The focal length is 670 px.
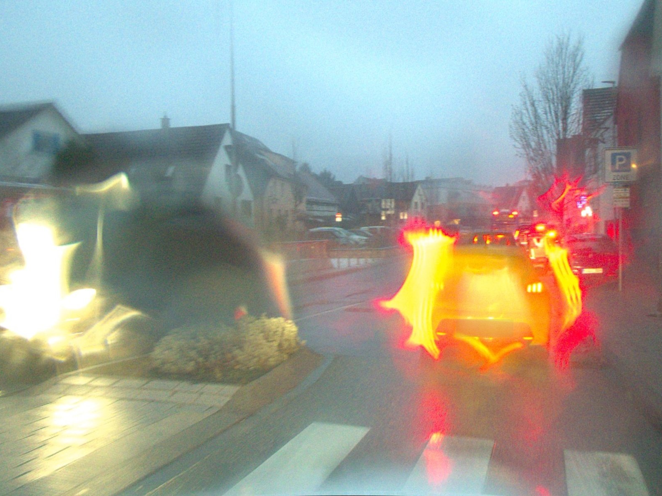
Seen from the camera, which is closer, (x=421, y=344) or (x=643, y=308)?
(x=421, y=344)

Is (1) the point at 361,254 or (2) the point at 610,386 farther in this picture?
(1) the point at 361,254

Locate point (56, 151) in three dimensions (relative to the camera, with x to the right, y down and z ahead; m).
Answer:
(-14.40, -4.82, 35.36)

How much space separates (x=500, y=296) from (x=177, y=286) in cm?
397

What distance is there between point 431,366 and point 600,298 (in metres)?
8.83

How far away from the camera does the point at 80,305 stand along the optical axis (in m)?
8.81

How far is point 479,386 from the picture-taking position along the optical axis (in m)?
8.10

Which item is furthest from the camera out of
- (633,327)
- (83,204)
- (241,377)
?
(83,204)

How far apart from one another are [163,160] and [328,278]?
3175cm

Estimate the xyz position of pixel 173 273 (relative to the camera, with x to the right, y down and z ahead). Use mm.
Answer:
(-2313, 355, 9902)

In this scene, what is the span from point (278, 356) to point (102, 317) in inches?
99.8

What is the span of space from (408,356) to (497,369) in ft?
3.71

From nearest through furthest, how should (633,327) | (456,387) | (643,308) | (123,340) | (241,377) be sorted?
1. (241,377)
2. (456,387)
3. (123,340)
4. (633,327)
5. (643,308)

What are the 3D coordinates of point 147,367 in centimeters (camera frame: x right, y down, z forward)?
(-215, 133, 788)

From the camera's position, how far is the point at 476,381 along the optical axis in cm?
749

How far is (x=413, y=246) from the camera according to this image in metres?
43.3

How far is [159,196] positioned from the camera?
160ft

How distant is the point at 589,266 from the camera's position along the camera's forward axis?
18306 mm

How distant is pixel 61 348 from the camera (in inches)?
345

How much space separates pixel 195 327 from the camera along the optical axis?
25.7ft

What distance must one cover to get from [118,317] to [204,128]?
44414mm

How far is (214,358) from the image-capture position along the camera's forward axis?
7.60 metres
